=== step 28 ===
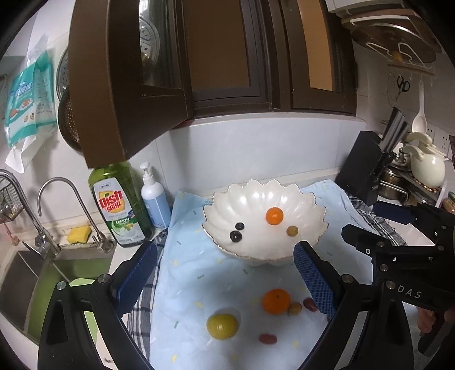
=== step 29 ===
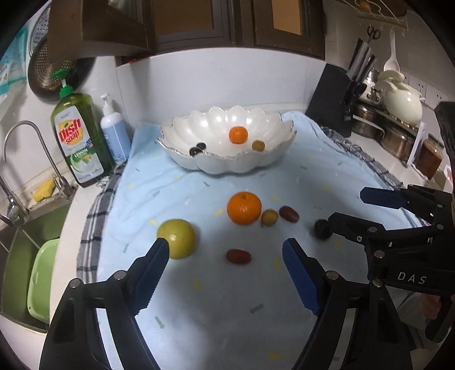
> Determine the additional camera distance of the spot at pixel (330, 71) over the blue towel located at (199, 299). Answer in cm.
19.3 centimeters
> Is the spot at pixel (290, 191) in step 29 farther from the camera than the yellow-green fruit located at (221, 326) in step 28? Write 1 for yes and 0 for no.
1
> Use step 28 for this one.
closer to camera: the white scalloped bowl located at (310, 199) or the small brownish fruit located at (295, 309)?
the small brownish fruit
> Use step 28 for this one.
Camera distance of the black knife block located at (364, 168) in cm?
40.6 centimeters
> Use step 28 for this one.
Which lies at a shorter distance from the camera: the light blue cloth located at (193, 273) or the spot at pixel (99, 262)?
the light blue cloth located at (193, 273)
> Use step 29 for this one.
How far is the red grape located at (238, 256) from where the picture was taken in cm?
19.0 centimeters
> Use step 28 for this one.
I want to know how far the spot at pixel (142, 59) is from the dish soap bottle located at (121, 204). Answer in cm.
32.5 centimeters
